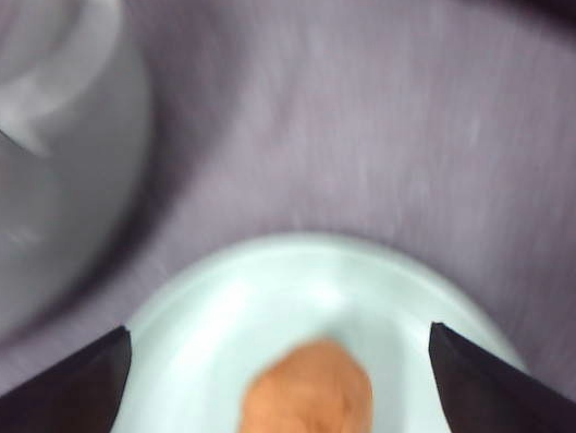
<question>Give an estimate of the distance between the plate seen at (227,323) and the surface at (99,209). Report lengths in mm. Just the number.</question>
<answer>83</answer>
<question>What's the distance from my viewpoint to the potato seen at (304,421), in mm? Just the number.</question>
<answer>175</answer>
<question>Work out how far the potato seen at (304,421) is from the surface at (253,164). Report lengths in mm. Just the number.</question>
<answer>155</answer>
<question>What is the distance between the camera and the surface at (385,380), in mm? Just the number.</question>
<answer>226</answer>
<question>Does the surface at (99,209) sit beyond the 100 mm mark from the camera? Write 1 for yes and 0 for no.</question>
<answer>1</answer>
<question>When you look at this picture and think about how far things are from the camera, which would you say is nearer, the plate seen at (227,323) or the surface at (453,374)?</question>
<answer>surface at (453,374)</answer>
